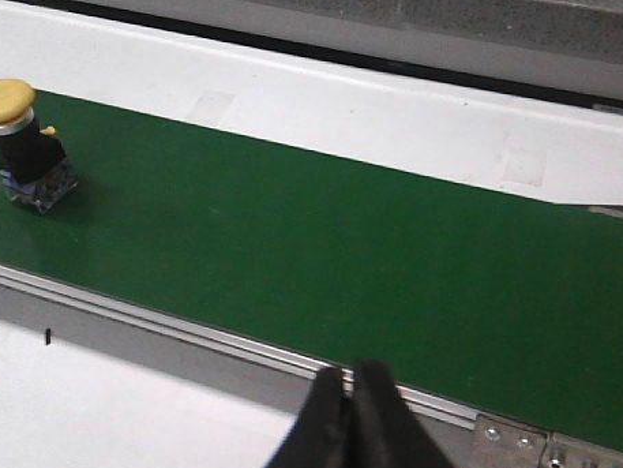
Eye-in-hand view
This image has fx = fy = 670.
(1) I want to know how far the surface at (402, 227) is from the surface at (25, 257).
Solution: 0.222 m
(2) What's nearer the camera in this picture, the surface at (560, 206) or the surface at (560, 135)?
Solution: The surface at (560, 206)
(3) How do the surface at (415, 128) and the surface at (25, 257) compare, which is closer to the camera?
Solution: The surface at (25, 257)
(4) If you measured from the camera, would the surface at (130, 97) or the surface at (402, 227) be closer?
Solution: The surface at (402, 227)
